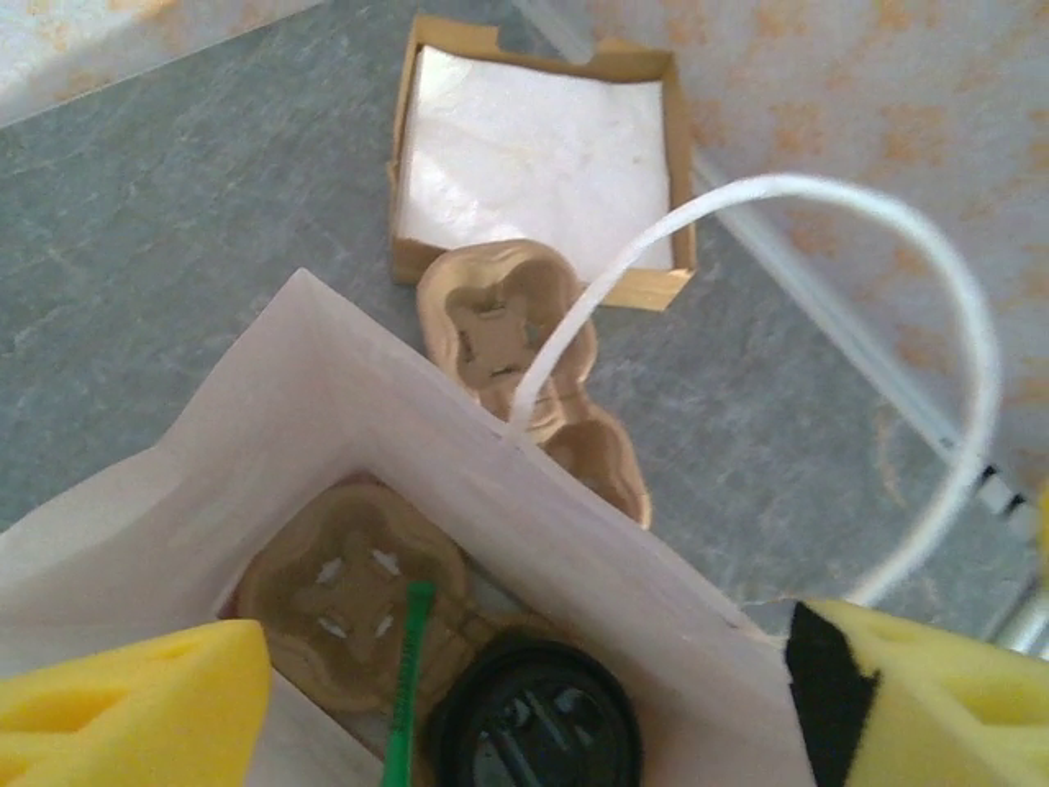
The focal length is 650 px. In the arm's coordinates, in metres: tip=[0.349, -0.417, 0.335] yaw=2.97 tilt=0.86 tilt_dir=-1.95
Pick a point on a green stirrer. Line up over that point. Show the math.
Green stirrer: at (407, 691)
Where the gripper would land: (409, 650)
Gap right in the picture: about -0.001 m
Gap up in the picture: about -0.019 m
Picture right, in the arm's axes = (cos(yaw), sin(yaw)) = (cos(2.97), sin(2.97)) = (-0.985, 0.171)
Picture up, in the arm's axes = (-sin(yaw), cos(yaw)) = (-0.171, -0.985)
Move = gap right * picture right + gap up * picture up = -0.001 * (-0.985, 0.171) + (-0.019) * (-0.171, -0.985) = (0.004, 0.019) m
Goal = tip + move = (0.349, -0.417) + (0.004, 0.019) = (0.353, -0.398) m
Distance to move = sqrt(0.004^2 + 0.019^2) = 0.019 m
Lined up before moving (within 0.02 m)? 0.019 < 0.02, so yes
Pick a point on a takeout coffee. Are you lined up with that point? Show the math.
Takeout coffee: at (536, 725)
Where the gripper would land: (409, 650)
Gap right in the picture: about 0.048 m
Gap up in the picture: about -0.029 m
Picture right, in the arm's axes = (cos(yaw), sin(yaw)) = (cos(2.97), sin(2.97)) = (-0.985, 0.171)
Picture up, in the arm's axes = (-sin(yaw), cos(yaw)) = (-0.171, -0.985)
Move = gap right * picture right + gap up * picture up = 0.048 * (-0.985, 0.171) + (-0.029) * (-0.171, -0.985) = (-0.042, 0.037) m
Goal = tip + move = (0.349, -0.417) + (-0.042, 0.037) = (0.307, -0.380) m
Distance to move = sqrt((-0.042)^2 + 0.037^2) = 0.056 m
Lined up (within 0.02 m)? 0.056 >= 0.02, so no
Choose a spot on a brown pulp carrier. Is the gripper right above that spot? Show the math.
Brown pulp carrier: at (341, 592)
Where the gripper would land: (409, 650)
Gap right in the picture: about -0.039 m
Gap up in the picture: about 0.032 m
Picture right, in the arm's axes = (cos(yaw), sin(yaw)) = (cos(2.97), sin(2.97)) = (-0.985, 0.171)
Picture up, in the arm's axes = (-sin(yaw), cos(yaw)) = (-0.171, -0.985)
Move = gap right * picture right + gap up * picture up = -0.039 * (-0.985, 0.171) + 0.032 * (-0.171, -0.985) = (0.033, -0.038) m
Goal = tip + move = (0.349, -0.417) + (0.033, -0.038) = (0.382, -0.455) m
Distance to move = sqrt(0.033^2 + (-0.038)^2) = 0.050 m
Lined up (within 0.02 m)? 0.050 >= 0.02, so no
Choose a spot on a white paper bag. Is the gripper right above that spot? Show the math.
White paper bag: at (379, 394)
Where the gripper would land: (409, 650)
Gap right in the picture: about -0.024 m
Gap up in the picture: about 0.075 m
Picture right, in the arm's axes = (cos(yaw), sin(yaw)) = (cos(2.97), sin(2.97)) = (-0.985, 0.171)
Picture up, in the arm's axes = (-sin(yaw), cos(yaw)) = (-0.171, -0.985)
Move = gap right * picture right + gap up * picture up = -0.024 * (-0.985, 0.171) + 0.075 * (-0.171, -0.985) = (0.011, -0.078) m
Goal = tip + move = (0.349, -0.417) + (0.011, -0.078) = (0.360, -0.495) m
Distance to move = sqrt(0.011^2 + (-0.078)^2) = 0.079 m
Lined up (within 0.02 m)? 0.079 >= 0.02, so no
